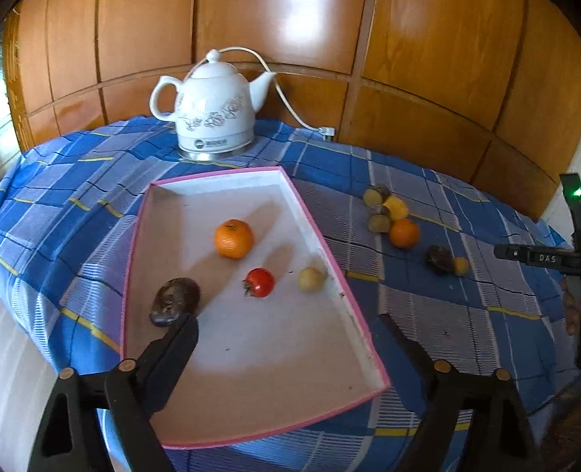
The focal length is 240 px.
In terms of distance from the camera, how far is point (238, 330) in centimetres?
18.8

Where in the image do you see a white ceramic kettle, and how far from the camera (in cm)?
[212, 109], 33.6 cm

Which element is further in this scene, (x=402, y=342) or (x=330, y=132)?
(x=330, y=132)

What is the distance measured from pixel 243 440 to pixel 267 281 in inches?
5.12

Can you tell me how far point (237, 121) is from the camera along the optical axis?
1.216ft

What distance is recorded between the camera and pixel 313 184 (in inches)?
14.34

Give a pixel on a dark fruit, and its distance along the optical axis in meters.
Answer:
[174, 300], 0.167 meters

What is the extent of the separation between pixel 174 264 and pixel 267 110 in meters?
0.45

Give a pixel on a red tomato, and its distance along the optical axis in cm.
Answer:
(259, 283), 19.9 cm

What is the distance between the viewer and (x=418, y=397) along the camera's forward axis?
0.06 m

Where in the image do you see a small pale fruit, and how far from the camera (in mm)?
(309,279), 210 mm

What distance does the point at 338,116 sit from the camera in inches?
19.84

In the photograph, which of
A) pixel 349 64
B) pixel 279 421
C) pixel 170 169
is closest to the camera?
pixel 279 421

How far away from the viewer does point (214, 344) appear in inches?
6.91

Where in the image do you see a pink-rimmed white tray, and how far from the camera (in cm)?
(324, 251), 22.9 cm

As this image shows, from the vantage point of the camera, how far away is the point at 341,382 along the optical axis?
0.537 feet

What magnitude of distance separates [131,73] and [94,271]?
0.63 meters

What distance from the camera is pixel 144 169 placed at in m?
0.35

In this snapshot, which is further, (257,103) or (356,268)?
(257,103)

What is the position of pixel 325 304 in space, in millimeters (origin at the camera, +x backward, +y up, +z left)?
(-215, -63, -33)

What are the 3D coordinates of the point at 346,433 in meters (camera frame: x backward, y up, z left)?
(-0.135, -0.152, -0.045)

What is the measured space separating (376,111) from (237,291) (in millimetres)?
495
